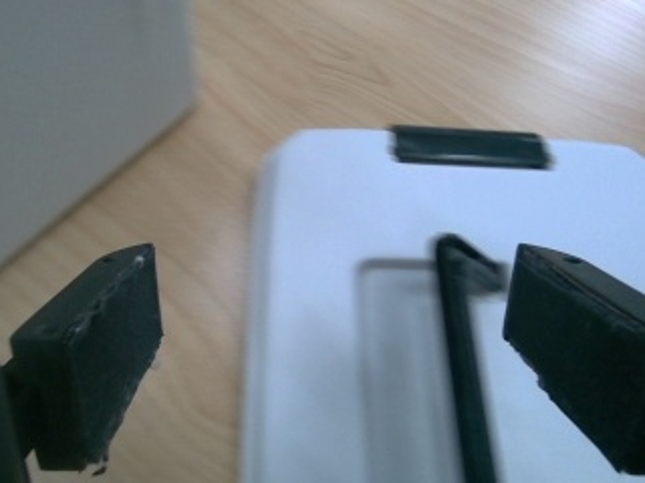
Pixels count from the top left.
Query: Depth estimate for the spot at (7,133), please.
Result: Approximately 132 mm.
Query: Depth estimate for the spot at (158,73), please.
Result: Approximately 174 mm.
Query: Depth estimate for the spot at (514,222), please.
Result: Approximately 198 mm.
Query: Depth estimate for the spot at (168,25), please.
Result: Approximately 163 mm.
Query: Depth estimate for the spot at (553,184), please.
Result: Approximately 209 mm.
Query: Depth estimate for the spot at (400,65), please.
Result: Approximately 246 mm.
